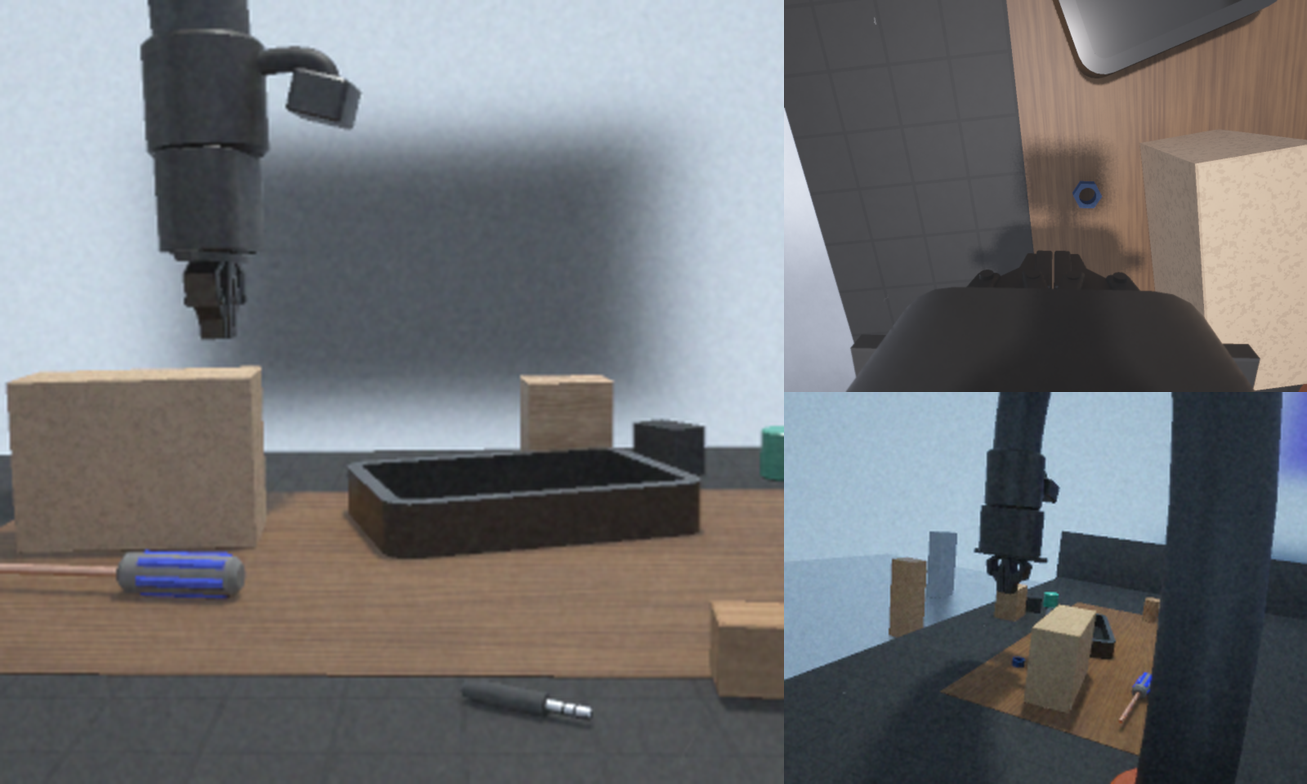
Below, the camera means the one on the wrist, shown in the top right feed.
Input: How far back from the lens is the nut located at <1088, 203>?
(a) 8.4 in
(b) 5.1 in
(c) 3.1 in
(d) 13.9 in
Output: a
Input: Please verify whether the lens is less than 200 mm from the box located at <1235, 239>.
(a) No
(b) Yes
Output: b
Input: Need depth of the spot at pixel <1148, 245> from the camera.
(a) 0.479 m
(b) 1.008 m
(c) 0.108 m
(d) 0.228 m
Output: d
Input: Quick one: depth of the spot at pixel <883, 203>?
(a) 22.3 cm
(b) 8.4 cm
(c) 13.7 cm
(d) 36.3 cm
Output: a
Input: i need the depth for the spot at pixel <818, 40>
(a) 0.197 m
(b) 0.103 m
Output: a
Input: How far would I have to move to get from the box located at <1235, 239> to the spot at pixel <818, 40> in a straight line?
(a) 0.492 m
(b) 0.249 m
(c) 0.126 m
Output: b
